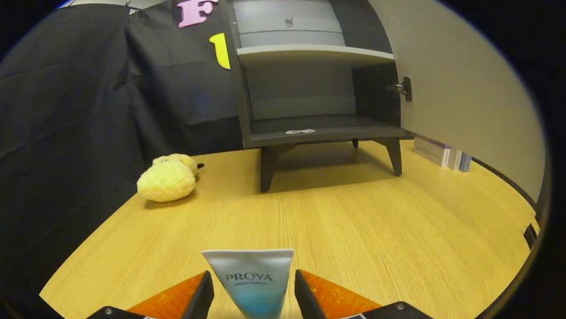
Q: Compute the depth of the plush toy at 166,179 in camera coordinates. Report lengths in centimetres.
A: Around 36.7 cm
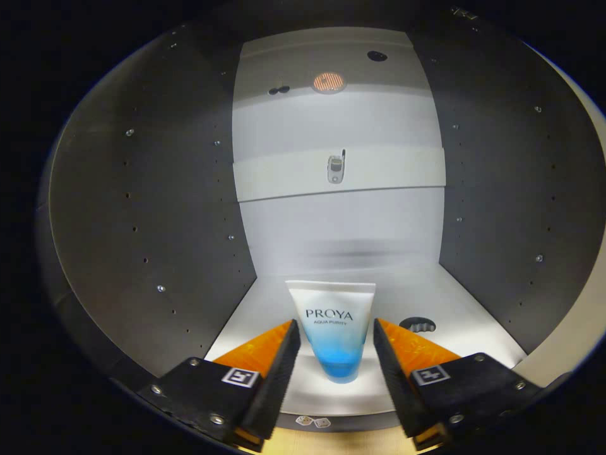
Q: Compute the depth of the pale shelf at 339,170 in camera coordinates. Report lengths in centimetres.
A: Around 30.3 cm
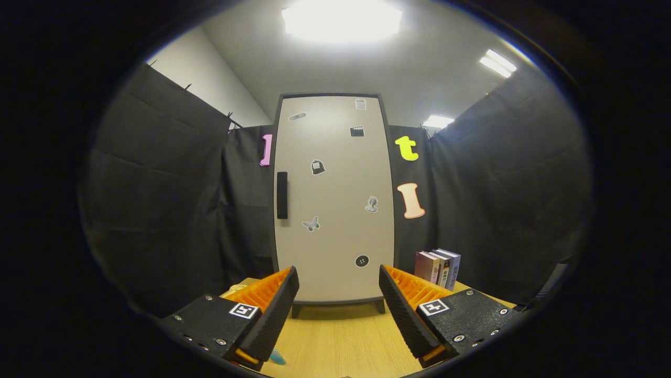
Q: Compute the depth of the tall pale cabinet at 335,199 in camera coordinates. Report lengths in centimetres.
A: Around 48.1 cm
